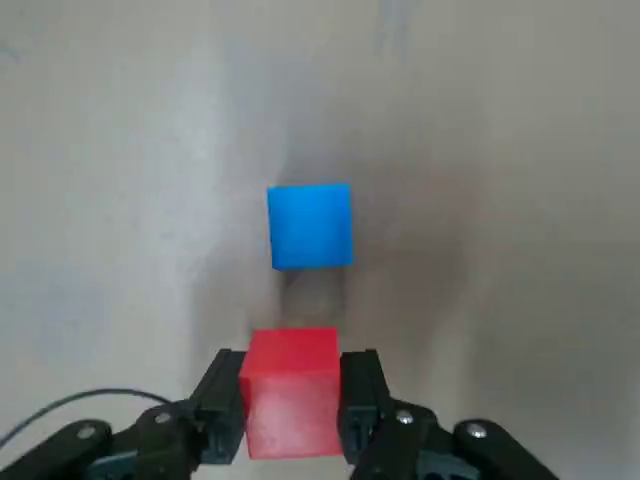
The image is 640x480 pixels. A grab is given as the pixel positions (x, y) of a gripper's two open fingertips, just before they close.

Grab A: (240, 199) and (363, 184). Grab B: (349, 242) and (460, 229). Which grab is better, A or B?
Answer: A

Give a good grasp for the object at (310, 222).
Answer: [[247, 228], [365, 217]]

